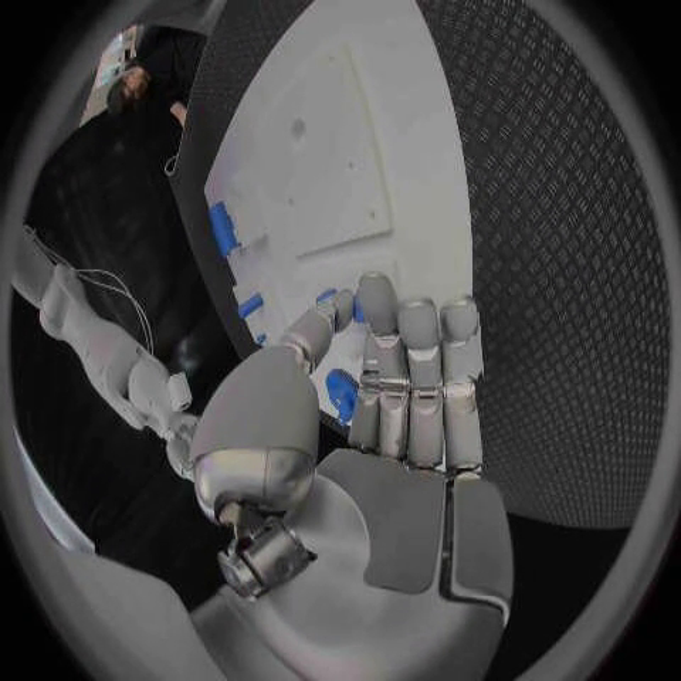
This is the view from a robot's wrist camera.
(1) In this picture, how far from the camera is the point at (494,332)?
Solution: ~0.106m
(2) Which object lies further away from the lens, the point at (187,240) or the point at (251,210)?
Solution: the point at (187,240)
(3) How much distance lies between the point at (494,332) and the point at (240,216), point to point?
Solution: ~0.273m
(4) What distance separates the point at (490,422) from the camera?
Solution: ~0.132m
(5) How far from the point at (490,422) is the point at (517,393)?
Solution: ~0.034m
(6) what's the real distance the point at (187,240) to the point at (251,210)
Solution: ~0.488m
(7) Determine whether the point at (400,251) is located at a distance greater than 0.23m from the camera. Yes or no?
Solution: no
